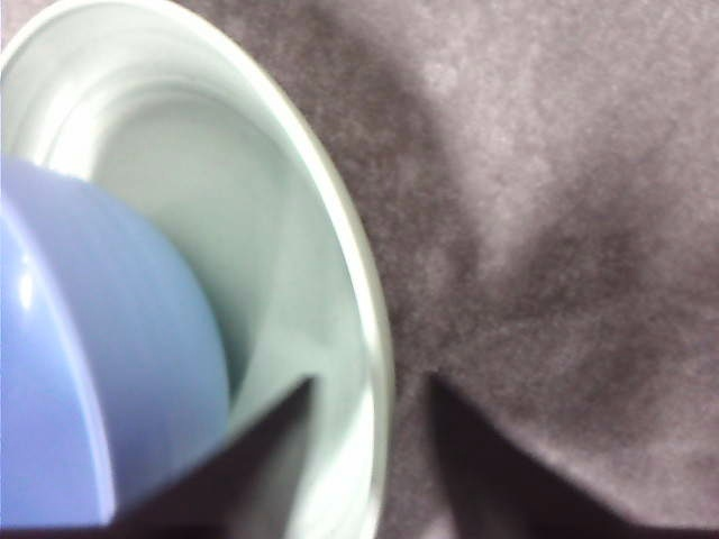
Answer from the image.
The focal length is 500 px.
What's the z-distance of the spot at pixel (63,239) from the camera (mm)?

About 97 mm.

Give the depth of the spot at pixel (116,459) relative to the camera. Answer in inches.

About 3.5 in.

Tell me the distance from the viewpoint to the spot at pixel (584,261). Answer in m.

About 0.100 m.

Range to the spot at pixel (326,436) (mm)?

About 129 mm.

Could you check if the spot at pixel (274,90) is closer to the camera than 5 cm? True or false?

False.

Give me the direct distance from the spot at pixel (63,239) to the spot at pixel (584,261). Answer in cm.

About 10.1 cm.

